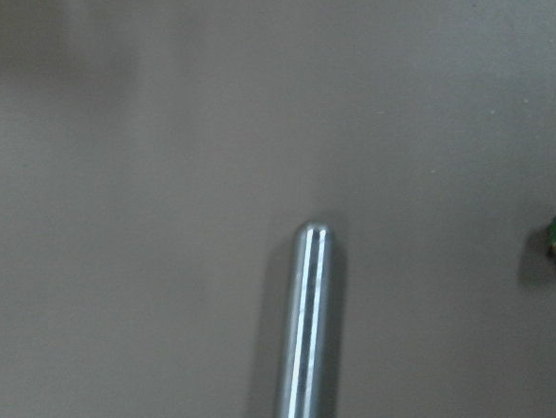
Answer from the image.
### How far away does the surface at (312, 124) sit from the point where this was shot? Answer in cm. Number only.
27.2

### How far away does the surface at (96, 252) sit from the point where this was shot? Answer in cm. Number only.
24.4

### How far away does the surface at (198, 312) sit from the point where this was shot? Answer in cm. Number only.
24.3

